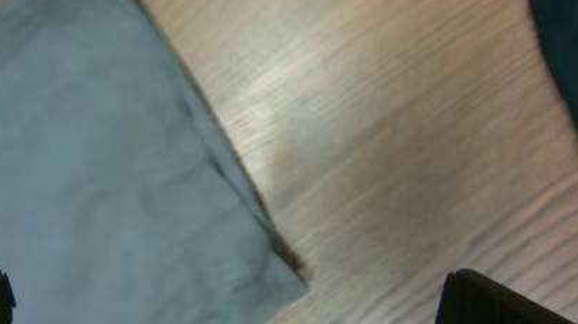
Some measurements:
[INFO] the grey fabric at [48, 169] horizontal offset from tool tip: 5 inches to the left.
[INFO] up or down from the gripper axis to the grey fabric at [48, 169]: Down.
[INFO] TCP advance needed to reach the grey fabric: 9 inches.
